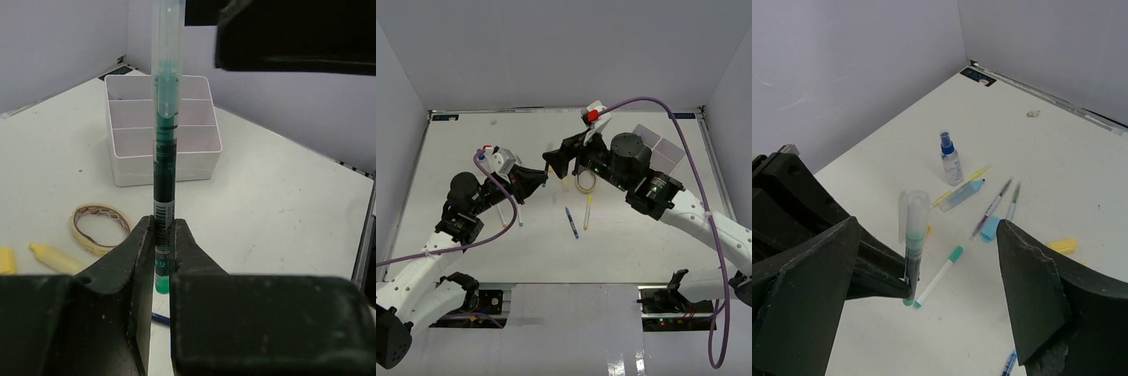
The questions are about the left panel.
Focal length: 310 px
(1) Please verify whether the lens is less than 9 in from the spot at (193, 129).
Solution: No.
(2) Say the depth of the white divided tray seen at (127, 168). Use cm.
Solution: 51.0
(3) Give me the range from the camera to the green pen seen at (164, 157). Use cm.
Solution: 12.5
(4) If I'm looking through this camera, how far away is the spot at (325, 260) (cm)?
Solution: 51.0
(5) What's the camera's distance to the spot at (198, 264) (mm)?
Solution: 88
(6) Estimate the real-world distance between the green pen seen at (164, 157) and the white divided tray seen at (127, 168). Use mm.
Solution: 396
